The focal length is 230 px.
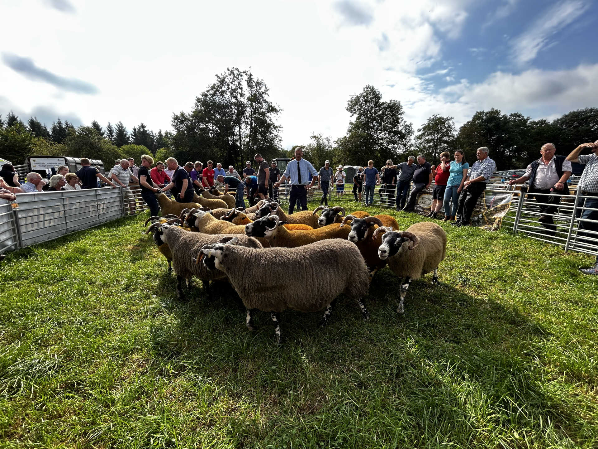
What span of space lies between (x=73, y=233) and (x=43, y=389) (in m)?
6.63

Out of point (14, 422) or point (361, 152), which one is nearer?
point (14, 422)

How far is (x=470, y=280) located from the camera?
4188 millimetres

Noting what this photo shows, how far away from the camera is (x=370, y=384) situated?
2.24 meters

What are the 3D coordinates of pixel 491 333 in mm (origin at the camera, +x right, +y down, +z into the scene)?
(2322, 1312, 2805)

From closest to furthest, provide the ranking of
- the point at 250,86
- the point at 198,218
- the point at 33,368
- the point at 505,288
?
the point at 33,368
the point at 505,288
the point at 198,218
the point at 250,86

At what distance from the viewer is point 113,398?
2123 mm

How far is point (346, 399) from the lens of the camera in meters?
2.10

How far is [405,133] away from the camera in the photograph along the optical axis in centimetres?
3834

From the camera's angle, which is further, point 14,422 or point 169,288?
point 169,288

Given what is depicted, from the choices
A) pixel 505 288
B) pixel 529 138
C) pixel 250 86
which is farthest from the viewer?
pixel 529 138

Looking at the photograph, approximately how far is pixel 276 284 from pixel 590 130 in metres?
77.3

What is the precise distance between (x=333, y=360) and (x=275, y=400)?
0.74 metres

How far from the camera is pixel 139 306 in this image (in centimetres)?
356

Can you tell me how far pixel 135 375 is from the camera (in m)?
2.38

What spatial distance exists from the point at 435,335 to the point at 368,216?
6.81 ft

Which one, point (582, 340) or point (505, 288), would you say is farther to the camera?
point (505, 288)

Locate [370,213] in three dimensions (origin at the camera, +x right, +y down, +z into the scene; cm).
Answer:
(329, -52, 1074)

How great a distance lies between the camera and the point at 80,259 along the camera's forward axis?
5.11 metres

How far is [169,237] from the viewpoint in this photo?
13.3 feet

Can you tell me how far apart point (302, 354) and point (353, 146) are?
38.6 metres

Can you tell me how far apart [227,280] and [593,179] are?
749 centimetres

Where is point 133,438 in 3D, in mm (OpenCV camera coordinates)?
(-1296, 1673, 1821)
